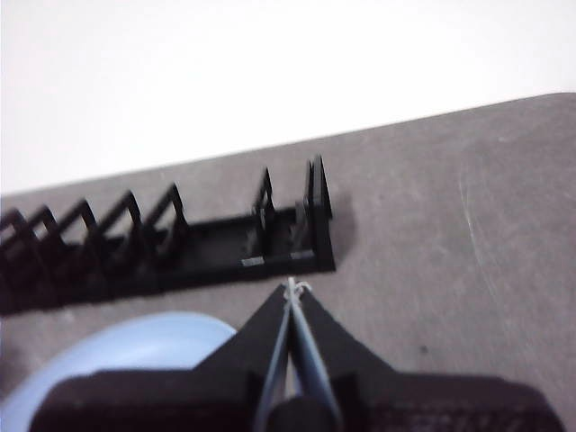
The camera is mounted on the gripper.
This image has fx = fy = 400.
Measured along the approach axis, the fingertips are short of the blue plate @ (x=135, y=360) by 6 in.
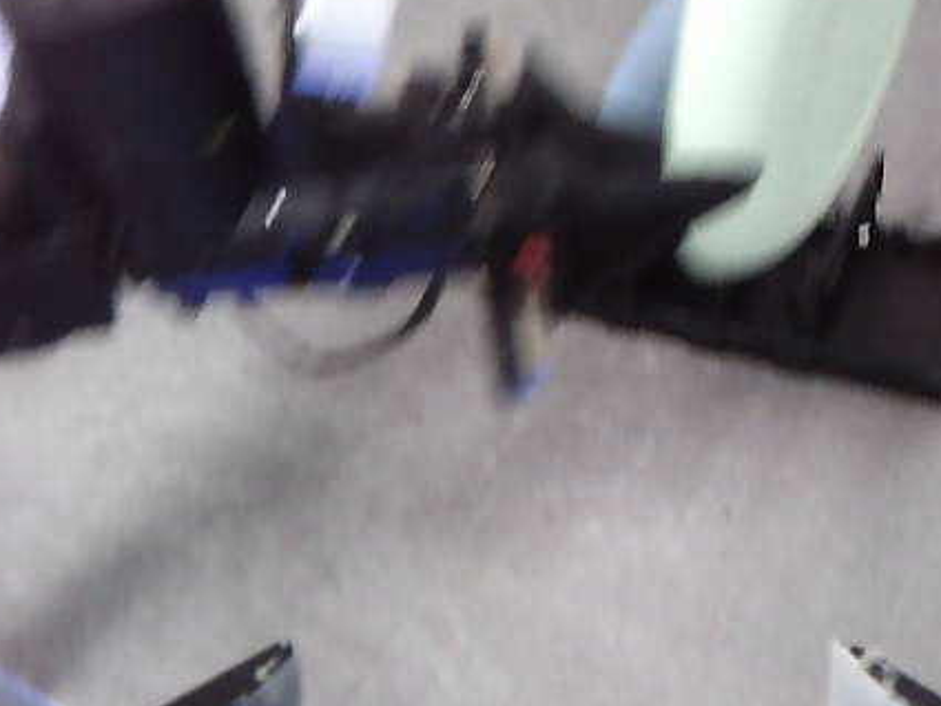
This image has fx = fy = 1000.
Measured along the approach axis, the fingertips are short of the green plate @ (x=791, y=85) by 11 in.
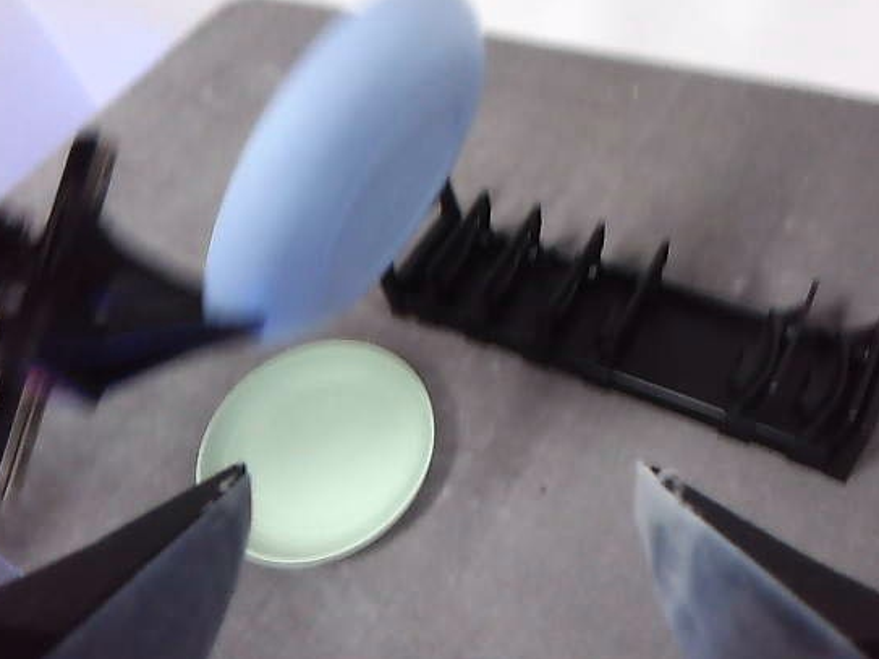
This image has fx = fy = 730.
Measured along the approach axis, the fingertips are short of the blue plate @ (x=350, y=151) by 9 in.
